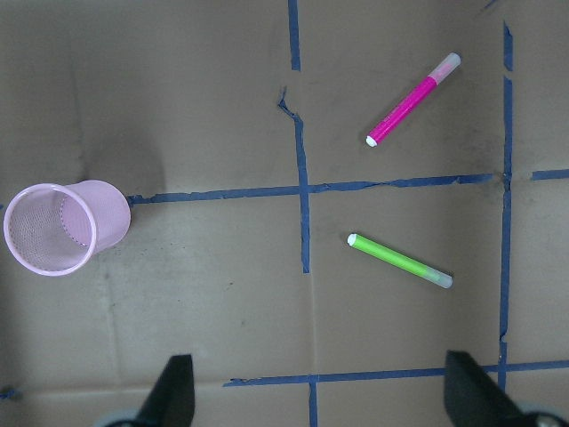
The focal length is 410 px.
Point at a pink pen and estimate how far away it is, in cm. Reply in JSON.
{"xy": [413, 99], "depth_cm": 45.4}
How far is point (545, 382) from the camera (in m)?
0.514
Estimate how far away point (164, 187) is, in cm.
47.8
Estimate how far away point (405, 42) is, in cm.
45.5
